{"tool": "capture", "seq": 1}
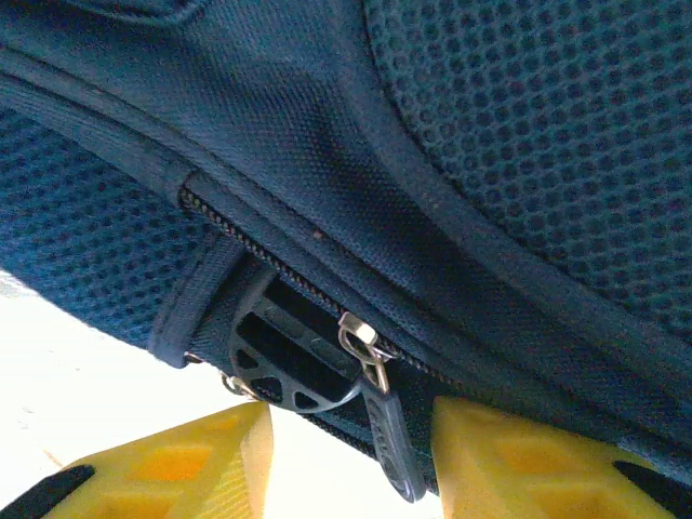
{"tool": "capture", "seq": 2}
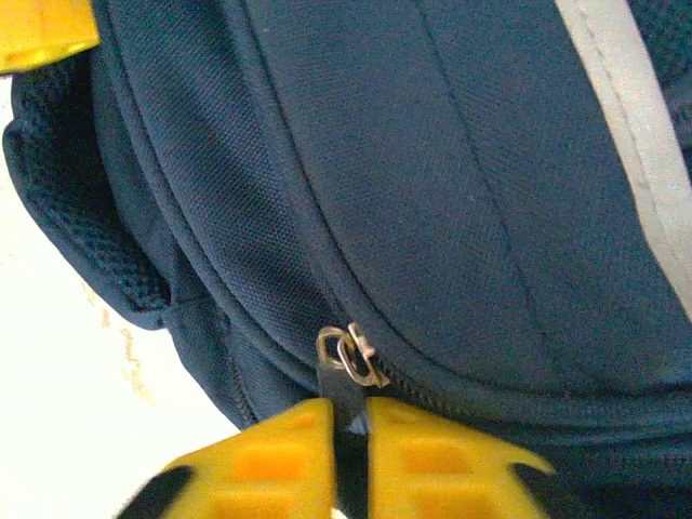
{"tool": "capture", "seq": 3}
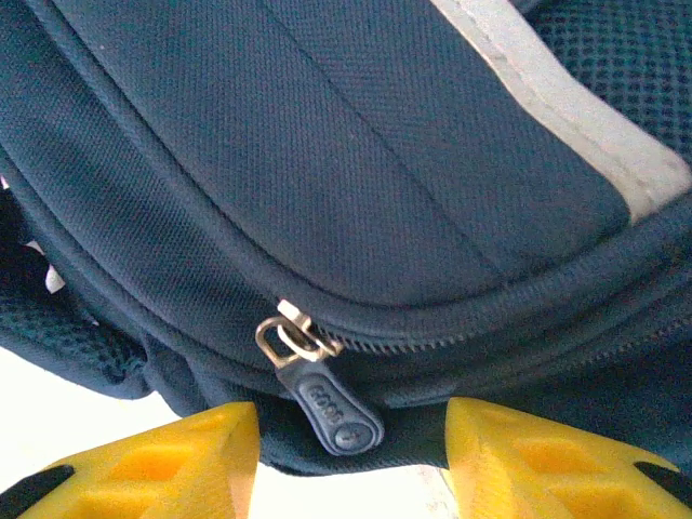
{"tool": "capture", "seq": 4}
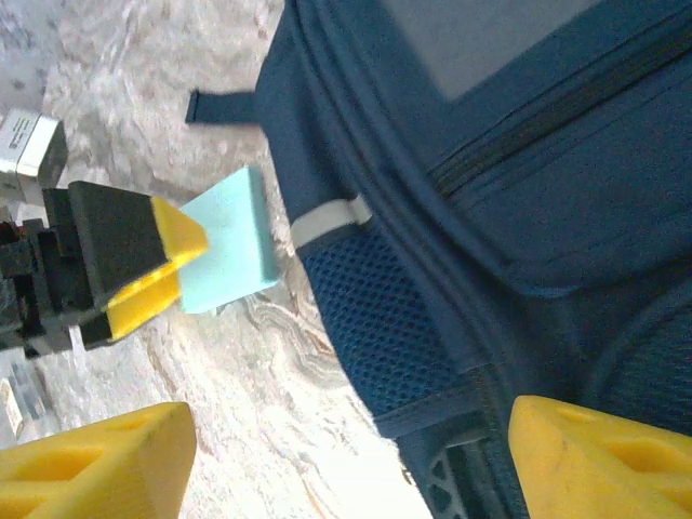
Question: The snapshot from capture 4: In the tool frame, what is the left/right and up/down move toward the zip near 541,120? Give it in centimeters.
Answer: right 5.3 cm and up 5.7 cm

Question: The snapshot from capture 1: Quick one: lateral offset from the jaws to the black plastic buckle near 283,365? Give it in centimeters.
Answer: left 1.3 cm

